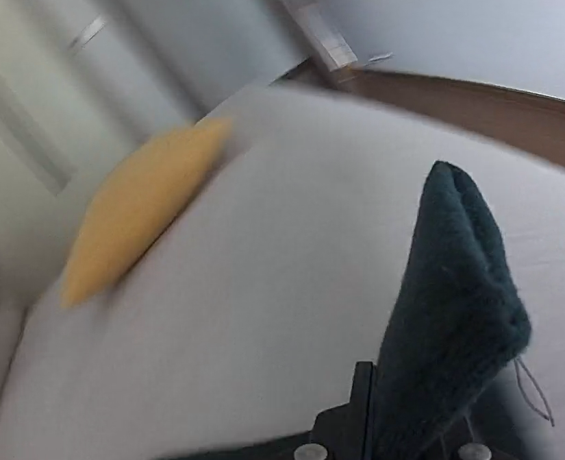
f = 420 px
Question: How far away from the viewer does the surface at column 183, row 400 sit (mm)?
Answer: approximately 370 millimeters

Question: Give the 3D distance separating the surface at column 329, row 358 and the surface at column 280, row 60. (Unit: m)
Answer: approximately 3.597 meters

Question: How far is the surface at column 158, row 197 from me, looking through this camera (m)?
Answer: approximately 0.756 meters

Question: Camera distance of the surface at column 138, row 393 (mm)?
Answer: approximately 445 millimeters

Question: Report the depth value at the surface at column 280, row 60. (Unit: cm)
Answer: approximately 351.7 centimeters

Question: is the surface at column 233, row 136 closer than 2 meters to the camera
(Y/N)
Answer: Y

